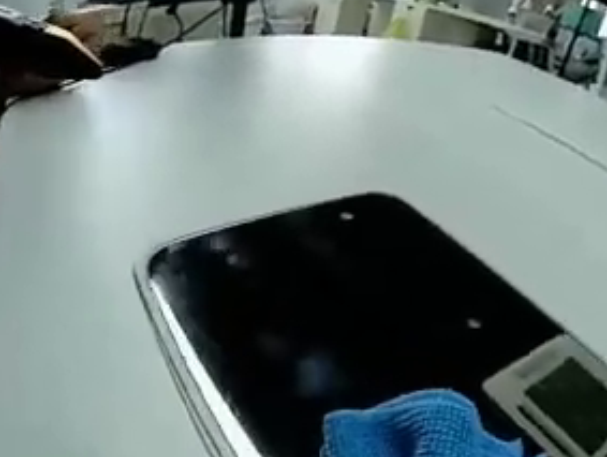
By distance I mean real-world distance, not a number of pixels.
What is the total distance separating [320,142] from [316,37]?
2.038ft

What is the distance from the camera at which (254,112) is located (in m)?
0.42

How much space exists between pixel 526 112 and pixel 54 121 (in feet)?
1.88

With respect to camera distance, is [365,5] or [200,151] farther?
[365,5]

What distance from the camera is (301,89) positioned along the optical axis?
0.51 m

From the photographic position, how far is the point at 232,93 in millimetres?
475

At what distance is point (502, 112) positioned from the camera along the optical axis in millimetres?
538

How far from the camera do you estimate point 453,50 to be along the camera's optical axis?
100.2cm

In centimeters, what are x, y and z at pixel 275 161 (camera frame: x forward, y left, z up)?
(32.2, 2.1, 4.8)

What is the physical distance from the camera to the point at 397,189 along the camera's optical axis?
29.8cm

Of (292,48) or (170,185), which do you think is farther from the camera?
(292,48)

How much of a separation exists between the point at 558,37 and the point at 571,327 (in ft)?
13.44

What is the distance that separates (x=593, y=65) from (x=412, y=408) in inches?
166.45

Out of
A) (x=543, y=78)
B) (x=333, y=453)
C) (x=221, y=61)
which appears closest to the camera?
(x=333, y=453)

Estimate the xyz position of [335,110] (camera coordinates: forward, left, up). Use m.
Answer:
(0.441, -0.027, 0.118)

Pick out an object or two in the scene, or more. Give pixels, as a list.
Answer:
- dark rectangular mirror (350, 344)

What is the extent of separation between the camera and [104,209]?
0.26 meters

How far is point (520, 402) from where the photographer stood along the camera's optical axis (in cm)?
14.8
